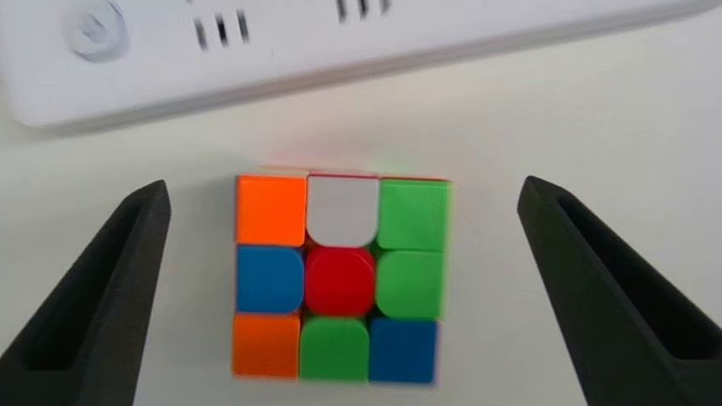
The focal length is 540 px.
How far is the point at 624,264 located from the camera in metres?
0.097

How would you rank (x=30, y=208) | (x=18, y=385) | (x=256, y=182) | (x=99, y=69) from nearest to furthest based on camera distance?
(x=18, y=385)
(x=256, y=182)
(x=99, y=69)
(x=30, y=208)

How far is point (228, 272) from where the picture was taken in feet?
0.657

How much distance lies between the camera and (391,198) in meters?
0.143

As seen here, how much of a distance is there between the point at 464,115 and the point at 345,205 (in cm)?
8.0

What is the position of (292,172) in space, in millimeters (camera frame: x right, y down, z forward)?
(-25, -11, 194)

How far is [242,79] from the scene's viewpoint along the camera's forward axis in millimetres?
165

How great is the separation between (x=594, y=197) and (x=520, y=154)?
0.032 meters

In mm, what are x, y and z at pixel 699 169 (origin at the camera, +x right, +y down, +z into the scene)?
(125, -12, 212)

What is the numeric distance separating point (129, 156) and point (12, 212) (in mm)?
50

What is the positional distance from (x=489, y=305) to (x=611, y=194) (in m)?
0.061

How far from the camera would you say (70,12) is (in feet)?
0.524

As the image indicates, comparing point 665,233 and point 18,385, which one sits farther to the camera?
point 665,233

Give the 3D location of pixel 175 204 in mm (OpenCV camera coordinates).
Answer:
(-70, 1, 197)

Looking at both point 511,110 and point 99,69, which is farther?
point 511,110

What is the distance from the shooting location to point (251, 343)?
0.144 metres

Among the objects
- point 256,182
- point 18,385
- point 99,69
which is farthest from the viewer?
point 99,69

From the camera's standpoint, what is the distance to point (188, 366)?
0.660 ft

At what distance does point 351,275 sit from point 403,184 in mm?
28

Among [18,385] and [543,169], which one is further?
[543,169]

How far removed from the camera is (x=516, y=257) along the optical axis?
0.208 metres

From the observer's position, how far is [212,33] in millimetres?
164

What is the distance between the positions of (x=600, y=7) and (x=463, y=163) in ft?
0.213
